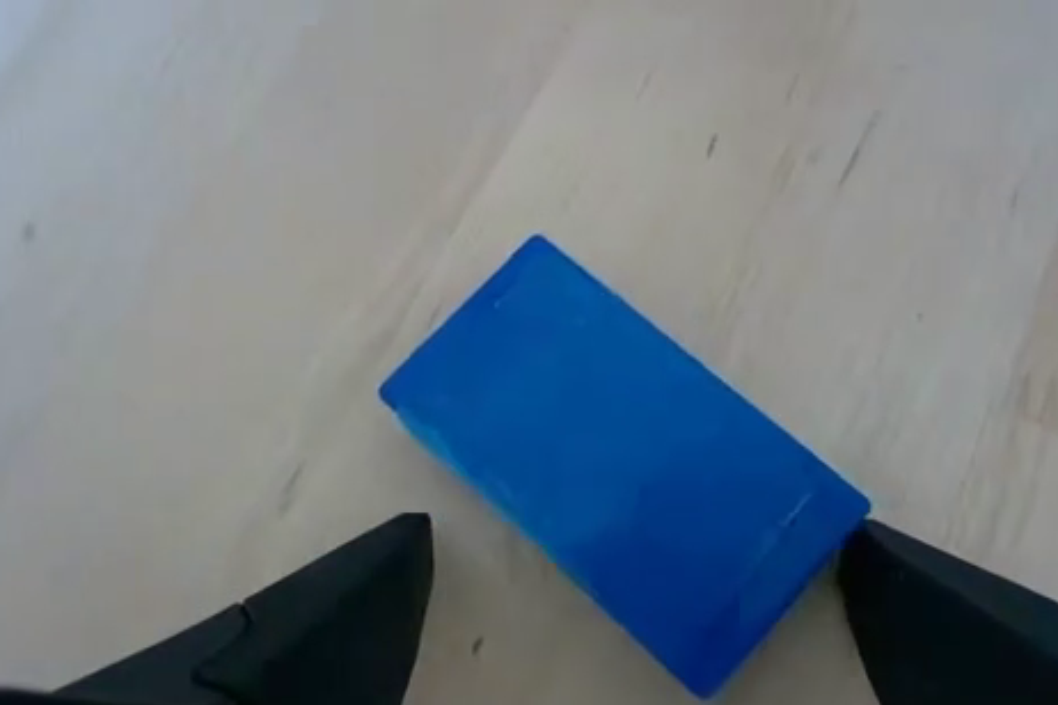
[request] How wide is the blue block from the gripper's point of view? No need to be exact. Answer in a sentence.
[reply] I'd put it at 0.03 m.
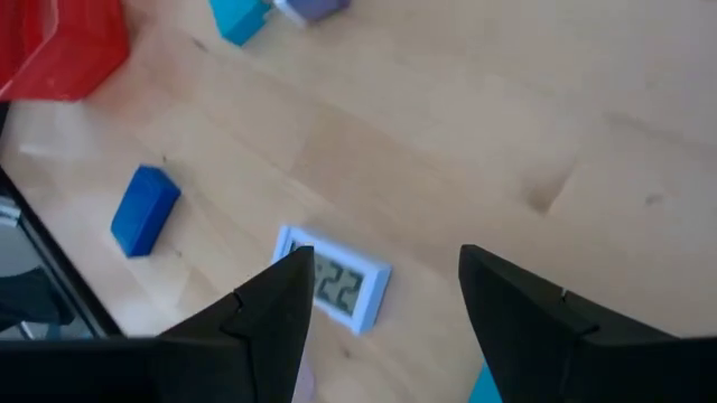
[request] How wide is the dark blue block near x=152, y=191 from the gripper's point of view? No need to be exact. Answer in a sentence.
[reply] I'd put it at 0.04 m.
